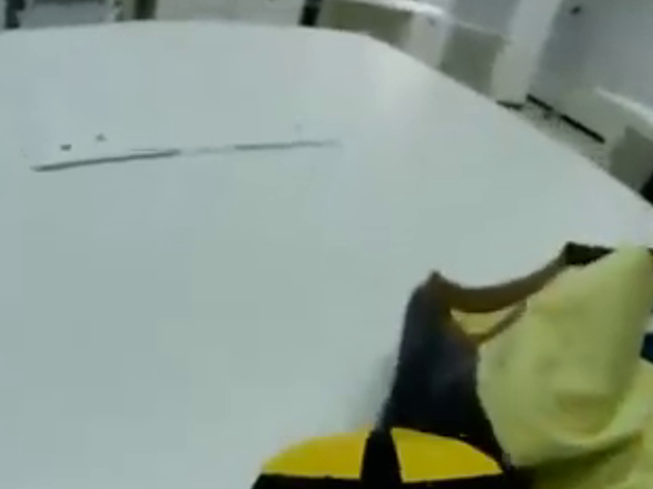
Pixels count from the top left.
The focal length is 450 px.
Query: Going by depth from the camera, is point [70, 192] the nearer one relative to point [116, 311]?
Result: No.
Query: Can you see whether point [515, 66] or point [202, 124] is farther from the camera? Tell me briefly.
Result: Point [515, 66].
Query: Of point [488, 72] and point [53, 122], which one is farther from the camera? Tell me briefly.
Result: Point [488, 72] sits farther back.
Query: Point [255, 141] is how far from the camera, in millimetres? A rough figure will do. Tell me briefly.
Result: It's 403 millimetres away.
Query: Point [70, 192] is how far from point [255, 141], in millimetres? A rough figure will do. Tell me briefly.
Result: Around 178 millimetres.
